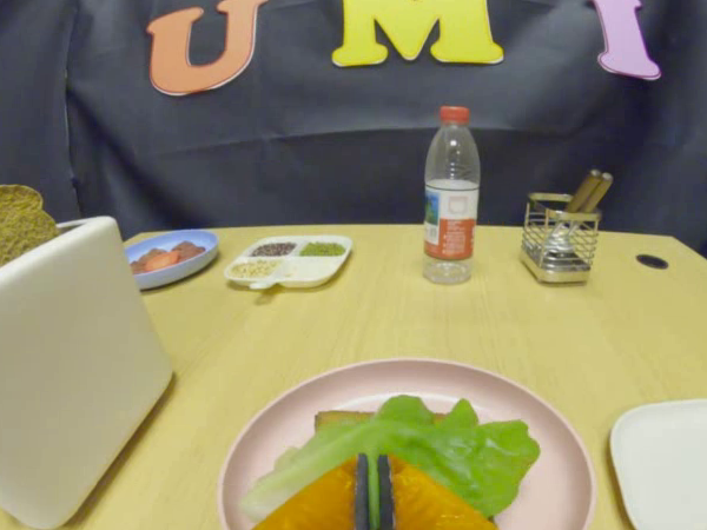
Please tell me whether the wooden table at (332,324) or the small blue plate at (170,256) is farther from the camera.
Options: the wooden table | the small blue plate
Answer: the small blue plate
Can you tell how far the pink plate at (556,505) is from the camera?
Options: 40 millimetres | 76 millimetres | 143 millimetres | 271 millimetres
Answer: 143 millimetres
How far from the camera would you say the spot at (666,485) is?
Options: 470 millimetres | 200 millimetres | 307 millimetres | 131 millimetres
Answer: 131 millimetres
Between the divided white dish at (289,263) and the spot at (556,238), what's closest to the camera?
Options: the divided white dish at (289,263) | the spot at (556,238)
Answer: the spot at (556,238)
